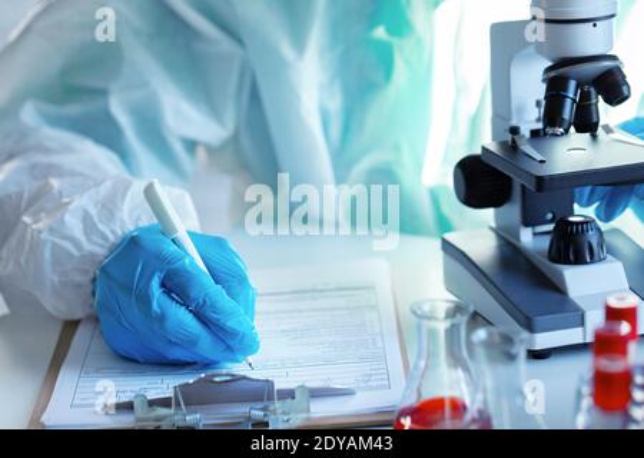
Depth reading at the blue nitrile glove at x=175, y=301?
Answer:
43.7 inches
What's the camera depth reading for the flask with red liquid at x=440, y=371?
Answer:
39.2 inches
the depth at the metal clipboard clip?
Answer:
41.3 inches
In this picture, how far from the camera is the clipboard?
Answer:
40.7 inches
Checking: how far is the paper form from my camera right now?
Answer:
44.2 inches
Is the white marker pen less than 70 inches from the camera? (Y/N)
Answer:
Y
